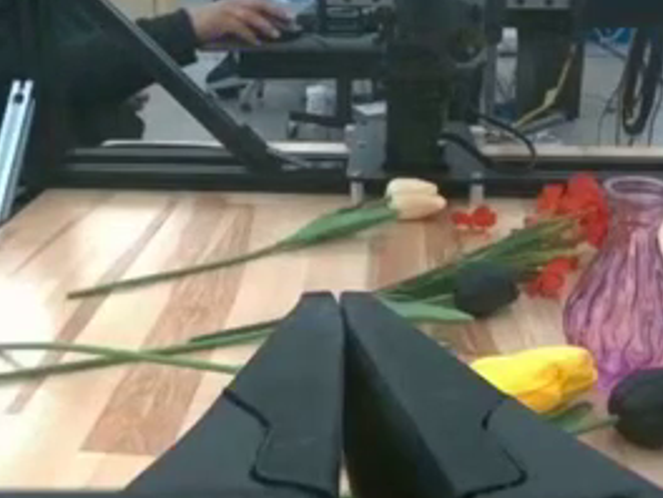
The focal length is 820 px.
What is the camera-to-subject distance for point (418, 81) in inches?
28.52

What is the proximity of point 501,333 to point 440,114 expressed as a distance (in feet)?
0.897

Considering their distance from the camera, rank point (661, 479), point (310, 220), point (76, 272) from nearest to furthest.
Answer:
point (661, 479)
point (76, 272)
point (310, 220)

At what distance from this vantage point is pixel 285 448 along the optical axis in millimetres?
66

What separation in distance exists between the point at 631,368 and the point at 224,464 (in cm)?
42.0

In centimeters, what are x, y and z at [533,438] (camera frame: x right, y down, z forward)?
(1.6, 1.5, 7.0)

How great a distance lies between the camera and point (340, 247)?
2.118ft

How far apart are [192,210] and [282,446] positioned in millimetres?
673

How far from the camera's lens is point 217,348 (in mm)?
502

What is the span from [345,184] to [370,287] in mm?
207

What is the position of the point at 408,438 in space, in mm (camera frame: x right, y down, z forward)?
(6, 17, 74)

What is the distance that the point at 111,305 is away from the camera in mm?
551

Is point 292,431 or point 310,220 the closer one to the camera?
point 292,431

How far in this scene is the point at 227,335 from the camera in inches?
20.14

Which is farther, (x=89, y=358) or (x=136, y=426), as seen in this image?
(x=89, y=358)

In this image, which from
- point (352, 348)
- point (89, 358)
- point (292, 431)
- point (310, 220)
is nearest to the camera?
point (292, 431)

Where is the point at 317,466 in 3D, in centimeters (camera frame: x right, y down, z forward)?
(-0.1, 1.6, 6.4)

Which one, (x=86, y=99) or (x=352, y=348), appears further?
(x=86, y=99)

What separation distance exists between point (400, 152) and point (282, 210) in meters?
0.122

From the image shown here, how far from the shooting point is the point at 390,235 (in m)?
0.674

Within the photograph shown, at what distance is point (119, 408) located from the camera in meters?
0.441

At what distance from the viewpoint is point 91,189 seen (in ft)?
2.559

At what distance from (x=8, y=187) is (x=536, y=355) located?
1.632 ft
